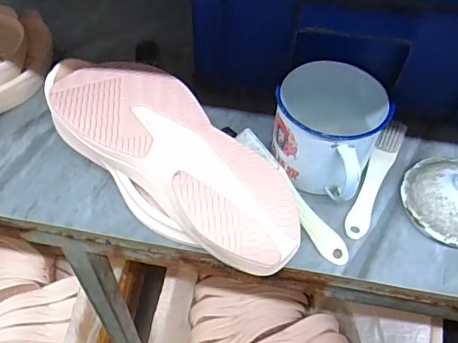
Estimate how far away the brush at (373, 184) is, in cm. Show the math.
Edges: (397, 121), (351, 239)
Actual size across the line of sight: about 13.0 cm
Size in the image = sqrt((397 - 351)^2 + (239 - 121)^2) = 127 px
Focal length: about 460 px
Depth = focal length * actual size / size in the image = 460 * 13.0 / 127 = 47.1 cm
